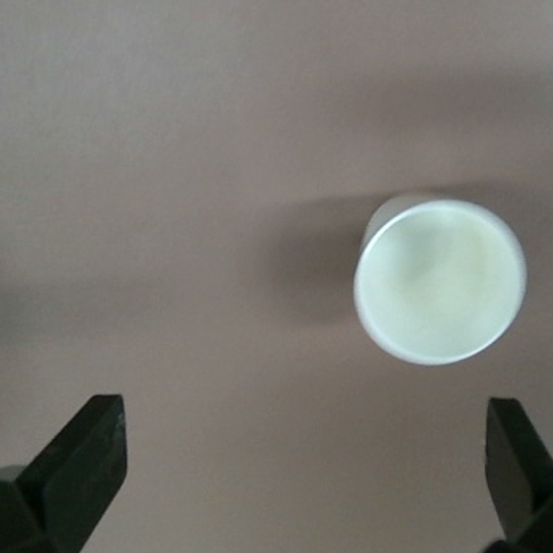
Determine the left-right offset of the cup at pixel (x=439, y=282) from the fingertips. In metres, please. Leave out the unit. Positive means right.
0.066
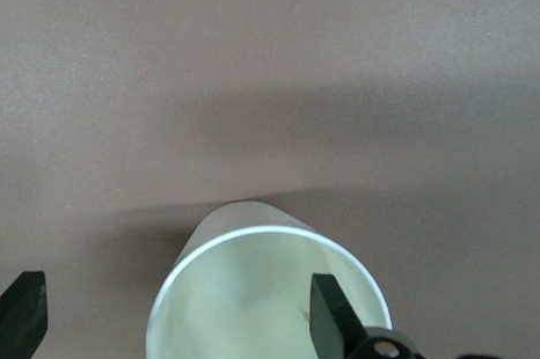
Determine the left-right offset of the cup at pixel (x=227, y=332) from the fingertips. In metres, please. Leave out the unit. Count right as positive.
0.020
